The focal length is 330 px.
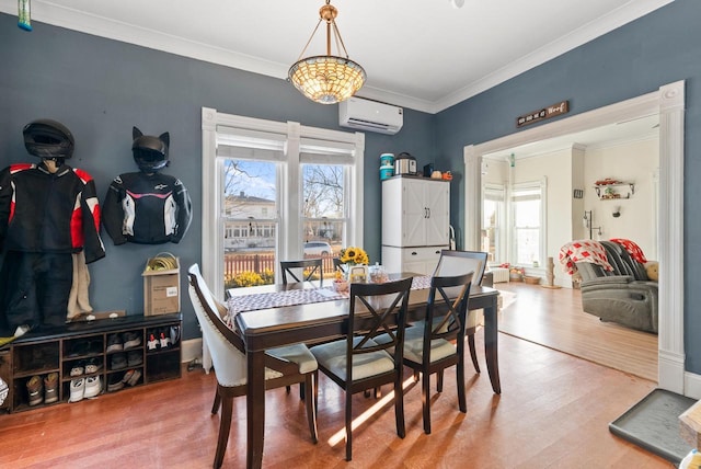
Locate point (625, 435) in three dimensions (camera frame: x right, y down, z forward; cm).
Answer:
(166, 121, 196)

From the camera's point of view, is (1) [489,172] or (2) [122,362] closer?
(2) [122,362]

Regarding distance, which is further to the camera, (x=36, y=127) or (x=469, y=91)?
(x=469, y=91)

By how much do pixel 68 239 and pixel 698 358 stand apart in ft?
15.7

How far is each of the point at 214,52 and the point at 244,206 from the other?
152 cm

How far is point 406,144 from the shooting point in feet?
14.5

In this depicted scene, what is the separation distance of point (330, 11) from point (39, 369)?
10.4 feet

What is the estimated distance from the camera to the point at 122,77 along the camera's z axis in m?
2.86

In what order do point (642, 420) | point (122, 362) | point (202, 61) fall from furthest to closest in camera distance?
point (202, 61) → point (122, 362) → point (642, 420)

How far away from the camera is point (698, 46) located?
2336 mm

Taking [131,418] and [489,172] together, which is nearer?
[131,418]

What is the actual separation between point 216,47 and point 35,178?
74.3 inches

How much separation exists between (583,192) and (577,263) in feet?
9.86

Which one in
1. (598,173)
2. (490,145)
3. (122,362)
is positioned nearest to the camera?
(122,362)

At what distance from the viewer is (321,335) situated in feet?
5.97

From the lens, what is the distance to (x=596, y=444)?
1.92 meters

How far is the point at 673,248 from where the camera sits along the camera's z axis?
96.6 inches

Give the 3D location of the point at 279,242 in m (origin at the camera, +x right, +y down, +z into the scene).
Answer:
(-0.79, 0.09, 3.63)

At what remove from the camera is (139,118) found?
2922mm

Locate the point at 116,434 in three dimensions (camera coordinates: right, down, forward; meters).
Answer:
(-1.47, 1.25, 2.04)

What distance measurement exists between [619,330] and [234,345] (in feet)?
14.7

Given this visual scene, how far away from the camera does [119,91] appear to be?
2.85 m

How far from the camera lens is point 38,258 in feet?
8.02
